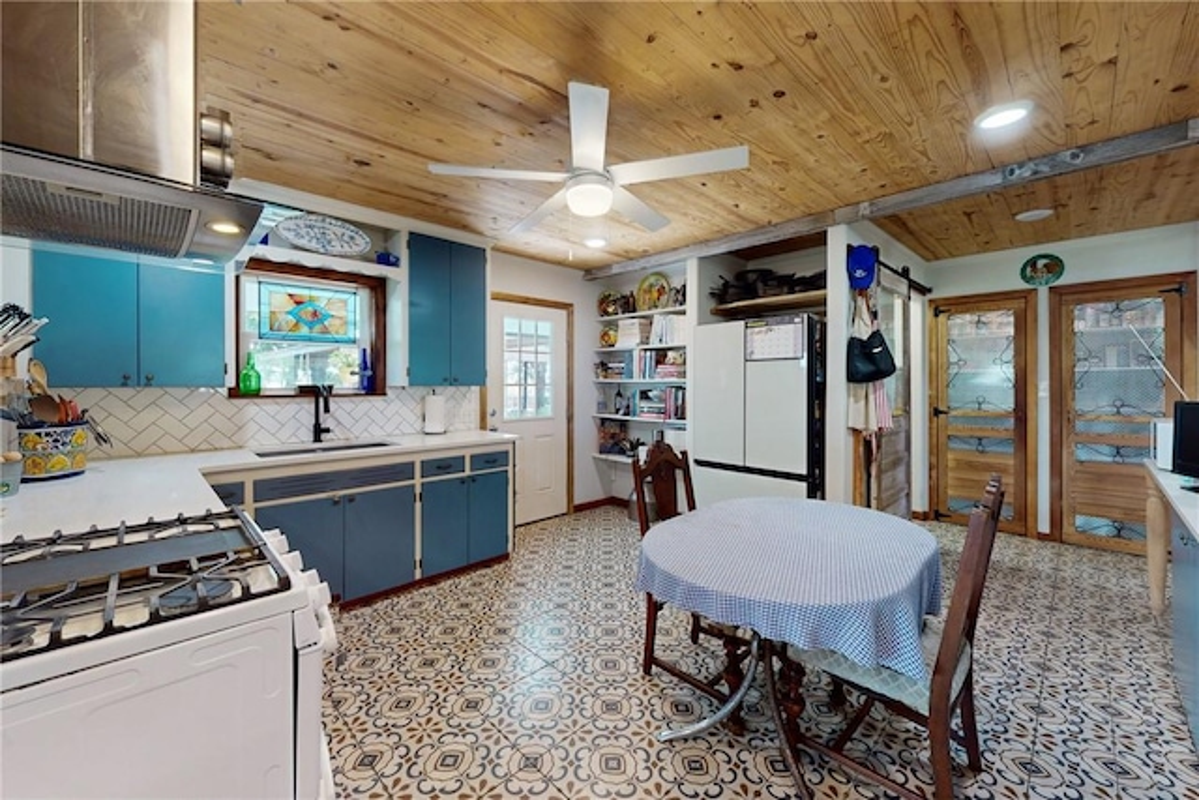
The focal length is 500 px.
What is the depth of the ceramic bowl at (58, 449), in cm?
194.1
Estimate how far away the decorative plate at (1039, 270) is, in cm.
406.6
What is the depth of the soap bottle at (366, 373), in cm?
351.5
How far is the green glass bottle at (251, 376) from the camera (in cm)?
297.3
